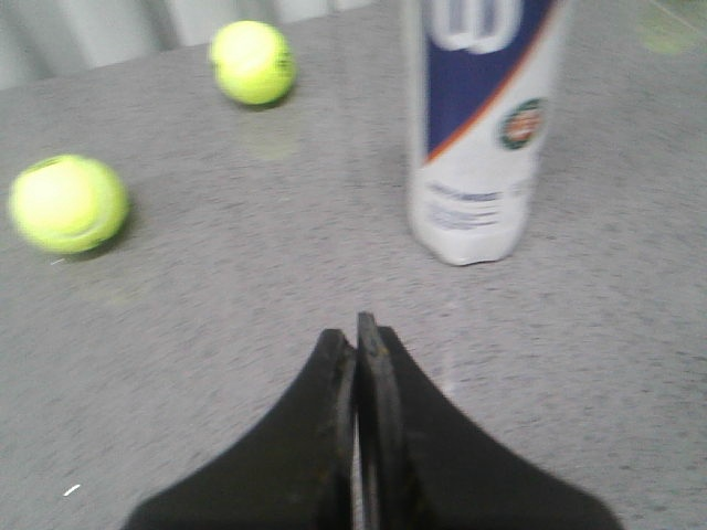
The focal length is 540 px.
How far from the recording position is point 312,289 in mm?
361

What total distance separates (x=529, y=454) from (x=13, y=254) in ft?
1.264

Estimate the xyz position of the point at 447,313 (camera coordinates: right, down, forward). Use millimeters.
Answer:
(58, 45, 337)

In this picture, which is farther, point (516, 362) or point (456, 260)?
point (456, 260)

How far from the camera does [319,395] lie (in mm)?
89

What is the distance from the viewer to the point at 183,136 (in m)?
0.486

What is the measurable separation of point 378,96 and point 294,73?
96 millimetres

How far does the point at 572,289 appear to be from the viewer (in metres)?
0.336

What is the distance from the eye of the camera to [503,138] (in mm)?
263

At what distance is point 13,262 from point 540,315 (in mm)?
377

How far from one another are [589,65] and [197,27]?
385 mm

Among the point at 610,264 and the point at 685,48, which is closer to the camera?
the point at 610,264

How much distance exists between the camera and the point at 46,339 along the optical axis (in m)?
0.360

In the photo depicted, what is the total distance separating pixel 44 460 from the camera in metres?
0.306

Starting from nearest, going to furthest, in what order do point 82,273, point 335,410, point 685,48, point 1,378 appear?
point 335,410, point 1,378, point 82,273, point 685,48

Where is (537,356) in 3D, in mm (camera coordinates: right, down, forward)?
(105, 66, 311)

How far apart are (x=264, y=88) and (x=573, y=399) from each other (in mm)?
335

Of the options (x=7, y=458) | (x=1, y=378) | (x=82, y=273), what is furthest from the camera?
(x=82, y=273)

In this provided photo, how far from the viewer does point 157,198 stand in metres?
0.437

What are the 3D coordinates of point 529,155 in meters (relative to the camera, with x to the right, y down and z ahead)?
(0.091, -0.045, 0.283)

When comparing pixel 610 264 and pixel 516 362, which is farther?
pixel 610 264

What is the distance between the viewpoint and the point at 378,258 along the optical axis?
37.1 cm

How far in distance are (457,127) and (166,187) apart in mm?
272
